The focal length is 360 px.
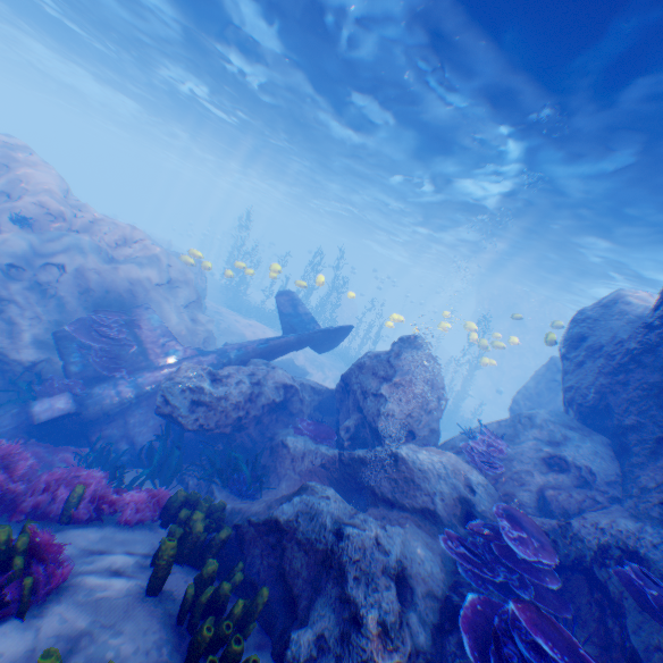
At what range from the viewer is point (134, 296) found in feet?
40.0

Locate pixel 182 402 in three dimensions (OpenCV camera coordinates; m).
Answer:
(-3.33, 1.58, 8.31)

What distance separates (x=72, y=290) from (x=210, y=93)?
1630cm

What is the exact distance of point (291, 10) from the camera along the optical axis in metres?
11.1

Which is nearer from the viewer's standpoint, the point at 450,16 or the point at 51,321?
the point at 450,16

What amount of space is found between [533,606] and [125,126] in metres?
58.6

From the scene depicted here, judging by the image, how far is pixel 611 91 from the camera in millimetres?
8730

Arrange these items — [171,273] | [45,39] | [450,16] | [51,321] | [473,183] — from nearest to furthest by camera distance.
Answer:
[450,16] < [51,321] < [171,273] < [473,183] < [45,39]

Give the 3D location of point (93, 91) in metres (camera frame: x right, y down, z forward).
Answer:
(-22.28, -22.60, 34.37)

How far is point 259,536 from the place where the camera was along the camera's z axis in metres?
5.19

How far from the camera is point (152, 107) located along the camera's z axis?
1203 inches

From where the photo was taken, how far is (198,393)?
27.7 feet

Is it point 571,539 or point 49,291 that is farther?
point 49,291

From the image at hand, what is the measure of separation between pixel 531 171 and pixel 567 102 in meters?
4.62

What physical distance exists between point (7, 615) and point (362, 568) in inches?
139

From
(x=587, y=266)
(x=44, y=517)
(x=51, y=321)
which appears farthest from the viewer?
(x=587, y=266)

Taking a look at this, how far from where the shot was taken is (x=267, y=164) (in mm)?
32687

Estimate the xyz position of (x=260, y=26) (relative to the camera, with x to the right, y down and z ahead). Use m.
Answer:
(-2.48, -10.76, 12.63)

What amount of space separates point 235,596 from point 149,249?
11.7 metres

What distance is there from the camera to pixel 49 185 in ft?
44.3

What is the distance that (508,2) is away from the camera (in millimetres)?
7686

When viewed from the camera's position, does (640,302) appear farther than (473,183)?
No

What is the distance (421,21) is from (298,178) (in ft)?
82.8
